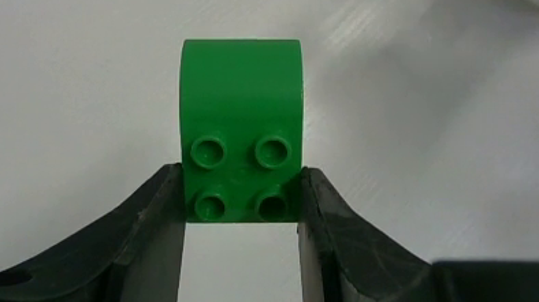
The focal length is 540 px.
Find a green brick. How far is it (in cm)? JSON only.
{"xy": [240, 105], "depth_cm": 13.1}
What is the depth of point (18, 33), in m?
0.34
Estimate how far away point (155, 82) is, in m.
0.36
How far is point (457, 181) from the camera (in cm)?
38.8
